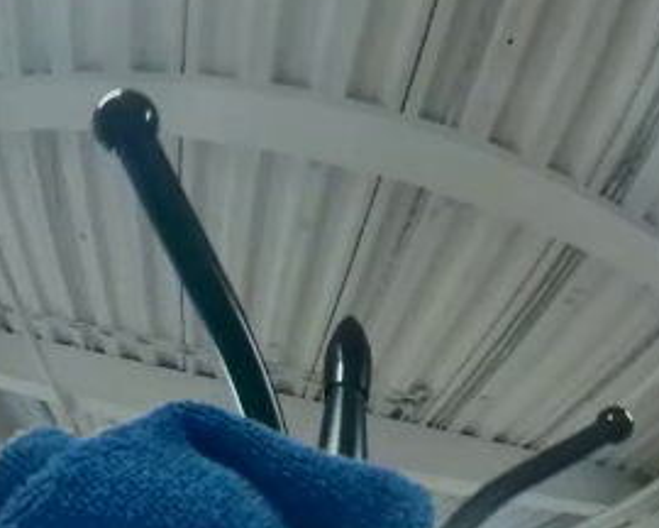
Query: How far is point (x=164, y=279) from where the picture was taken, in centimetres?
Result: about 174.7 centimetres
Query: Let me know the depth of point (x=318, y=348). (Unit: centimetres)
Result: about 191.3 centimetres
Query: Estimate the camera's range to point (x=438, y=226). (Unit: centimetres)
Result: about 153.2 centimetres
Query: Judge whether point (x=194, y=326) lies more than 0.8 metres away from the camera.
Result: yes
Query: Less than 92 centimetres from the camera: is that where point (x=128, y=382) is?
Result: no
